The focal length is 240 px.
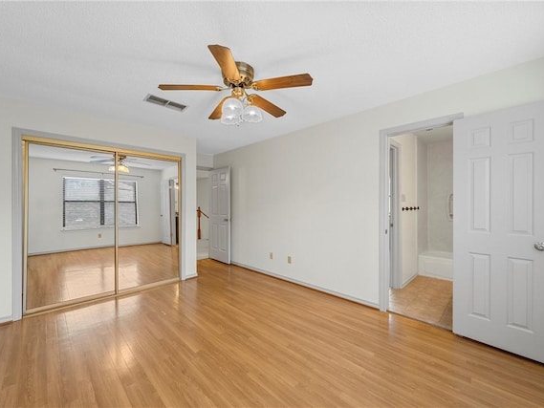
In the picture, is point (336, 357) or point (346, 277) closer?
point (336, 357)

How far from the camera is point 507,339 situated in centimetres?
218

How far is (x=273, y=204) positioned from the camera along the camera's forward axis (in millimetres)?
4452

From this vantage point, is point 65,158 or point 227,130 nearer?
point 65,158

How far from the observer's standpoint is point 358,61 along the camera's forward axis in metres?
2.07

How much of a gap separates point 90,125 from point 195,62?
2.18m

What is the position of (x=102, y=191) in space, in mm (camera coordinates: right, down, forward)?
(-2432, -178, 3391)

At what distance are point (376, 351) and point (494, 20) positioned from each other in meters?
2.64

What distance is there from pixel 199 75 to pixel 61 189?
2483mm

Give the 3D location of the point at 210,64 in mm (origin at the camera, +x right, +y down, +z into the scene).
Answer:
(-528, -1196, 2057)

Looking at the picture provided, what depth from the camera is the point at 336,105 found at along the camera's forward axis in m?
3.00

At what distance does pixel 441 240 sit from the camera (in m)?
4.99

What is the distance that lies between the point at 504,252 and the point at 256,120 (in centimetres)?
246

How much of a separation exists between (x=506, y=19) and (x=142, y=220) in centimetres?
444

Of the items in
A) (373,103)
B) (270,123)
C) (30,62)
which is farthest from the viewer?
(270,123)

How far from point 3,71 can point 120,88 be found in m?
0.93

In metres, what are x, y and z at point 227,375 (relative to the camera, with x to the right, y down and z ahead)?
(-0.35, 1.32, 1.85)

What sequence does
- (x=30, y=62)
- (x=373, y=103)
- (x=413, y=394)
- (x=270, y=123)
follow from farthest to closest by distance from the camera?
1. (x=270, y=123)
2. (x=373, y=103)
3. (x=30, y=62)
4. (x=413, y=394)

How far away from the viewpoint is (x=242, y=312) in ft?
9.60

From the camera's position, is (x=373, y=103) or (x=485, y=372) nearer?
(x=485, y=372)

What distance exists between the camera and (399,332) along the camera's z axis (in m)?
2.53

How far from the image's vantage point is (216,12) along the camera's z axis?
151cm

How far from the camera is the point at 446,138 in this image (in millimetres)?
4677
